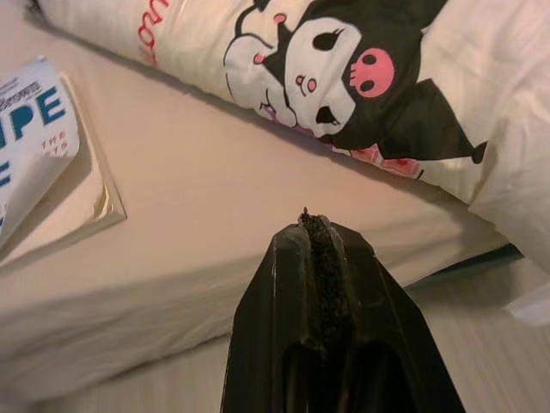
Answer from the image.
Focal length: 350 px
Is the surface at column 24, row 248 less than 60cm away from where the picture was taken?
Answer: Yes
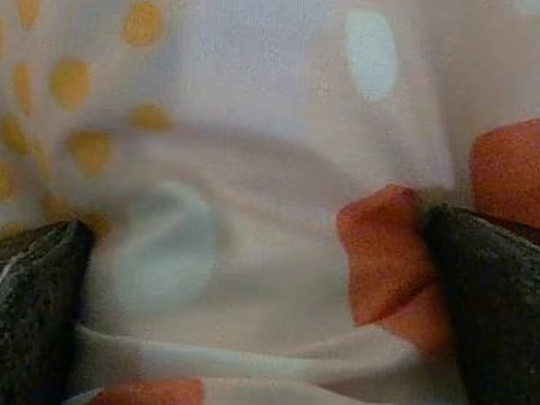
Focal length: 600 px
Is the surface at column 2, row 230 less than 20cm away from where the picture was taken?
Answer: Yes
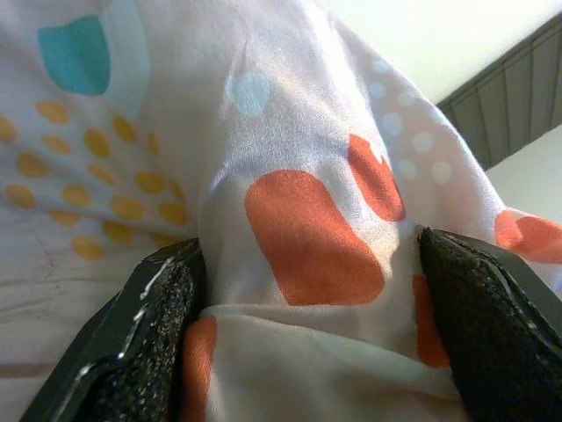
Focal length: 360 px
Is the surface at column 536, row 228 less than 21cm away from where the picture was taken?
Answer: Yes
